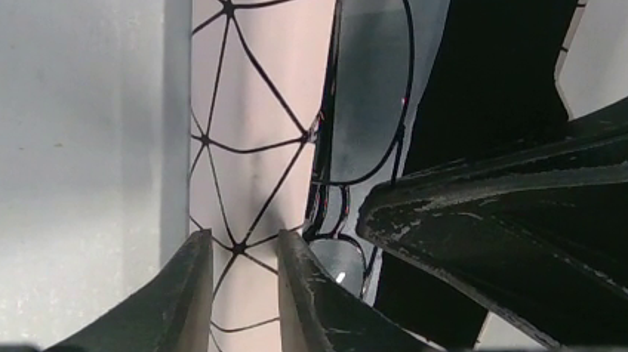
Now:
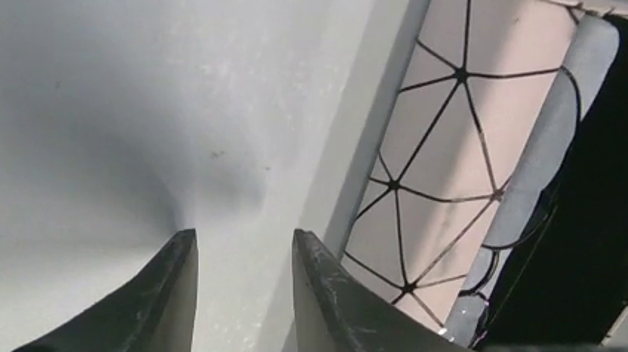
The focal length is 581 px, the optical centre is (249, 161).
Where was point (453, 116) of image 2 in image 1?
[232, 56]
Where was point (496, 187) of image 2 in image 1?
[304, 128]
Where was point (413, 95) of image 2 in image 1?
[201, 37]
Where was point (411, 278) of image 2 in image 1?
[238, 238]
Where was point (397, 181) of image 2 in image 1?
[207, 135]
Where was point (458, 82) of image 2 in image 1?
[228, 17]
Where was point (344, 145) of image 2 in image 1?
[145, 104]
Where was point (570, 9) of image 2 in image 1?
out of view
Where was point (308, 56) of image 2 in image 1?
[55, 16]
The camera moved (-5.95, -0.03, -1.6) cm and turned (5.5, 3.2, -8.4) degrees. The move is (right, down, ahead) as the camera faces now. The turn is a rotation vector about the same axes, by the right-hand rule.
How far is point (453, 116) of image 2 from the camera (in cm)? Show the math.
Same point in image 1: (232, 56)
Lens distortion: small
Without the rotation = (232, 56) rotated by (-5.5, -3.2, 8.4) degrees = (211, 109)
Parallax in x = 211 - 453 = -242 px
Pixels from centre = 211 - 249 = -38 px
Depth = (focal length * move right - pixels from centre * move ahead) / parallax = (581 * (-5.95) - (-38) * (-1.6)) / (-242) = (-3456.95 - 60.8) / (-242) = -3517.75 / (-242) = 14.5 cm
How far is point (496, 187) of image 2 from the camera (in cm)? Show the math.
Same point in image 1: (304, 128)
Lens distortion: small
Without the rotation = (304, 128) rotated by (-5.5, -3.2, 8.4) degrees = (272, 190)
Parallax in x = 272 - 496 = -224 px
Pixels from centre = 272 - 249 = 23 px
Depth = (focal length * move right - pixels from centre * move ahead) / parallax = (581 * (-5.95) - 23 * (-1.6)) / (-224) = (-3456.95 - (-36.8)) / (-224) = -3420.15 / (-224) = 15.3 cm
